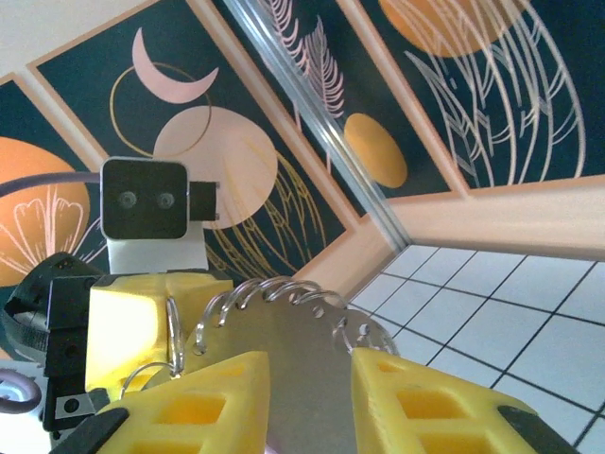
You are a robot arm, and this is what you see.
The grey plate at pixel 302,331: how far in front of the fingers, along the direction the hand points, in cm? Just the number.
3.4
